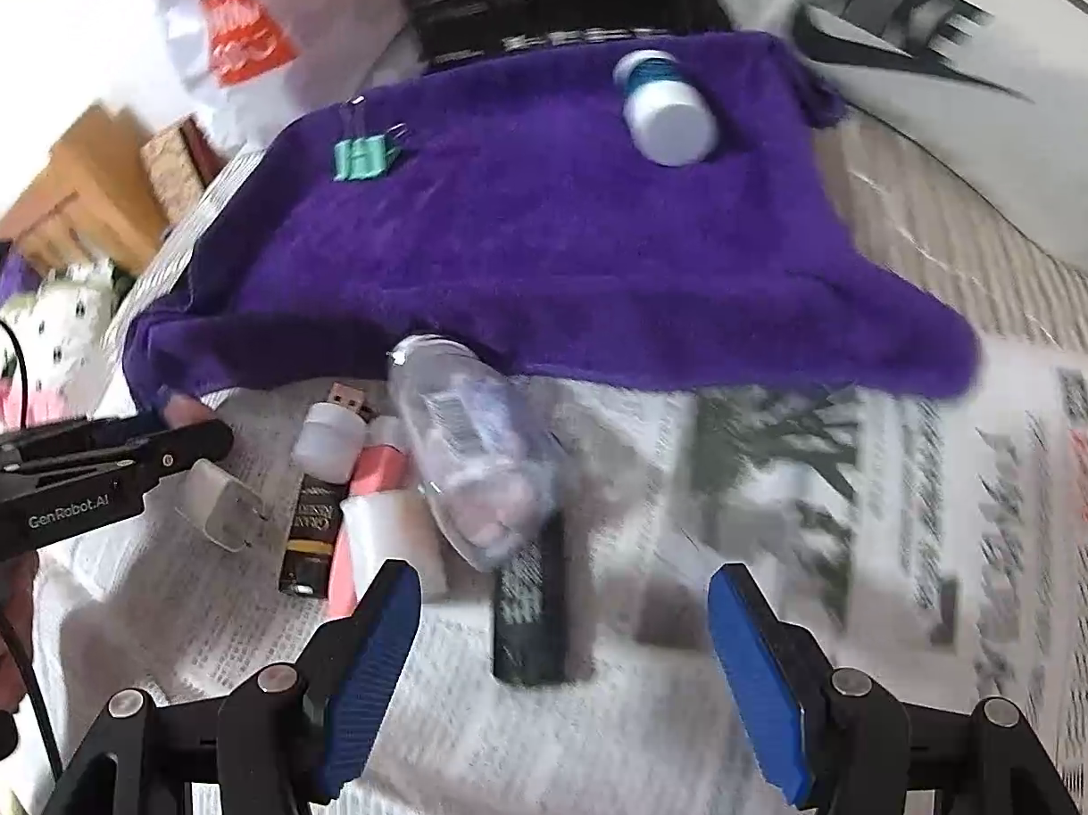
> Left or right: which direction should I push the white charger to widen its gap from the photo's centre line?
Left.
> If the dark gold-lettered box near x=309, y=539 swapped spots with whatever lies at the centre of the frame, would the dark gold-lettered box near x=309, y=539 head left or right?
Right.
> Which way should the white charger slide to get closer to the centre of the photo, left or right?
Right.
